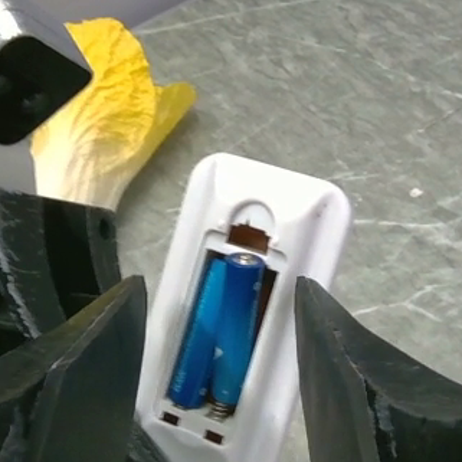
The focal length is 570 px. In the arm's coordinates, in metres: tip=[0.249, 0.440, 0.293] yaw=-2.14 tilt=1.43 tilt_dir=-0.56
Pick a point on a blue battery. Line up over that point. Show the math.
Blue battery: pixel (235, 336)
Where the gripper would land: (220, 301)
Gap right in the image ≈ 0.003 m
Gap up in the image ≈ -0.009 m
Image right, in the arm's axes = (cos(yaw), sin(yaw)) = (cos(-2.14), sin(-2.14)) = (-0.539, -0.842)
Image up, in the arm's axes = (-sin(yaw), cos(yaw)) = (0.842, -0.539)
Move = gap right × image right + gap up × image up = 0.003 × (-0.539, -0.842) + (-0.009) × (0.842, -0.539) = (-0.009, 0.002) m
Goal = tip + move = (0.249, 0.440) + (-0.009, 0.002) = (0.240, 0.442) m
Distance to move = √((-0.009)² + 0.002²) = 0.009 m
Lined up before moving (within 0.02 m)? 0.009 < 0.02, so yes
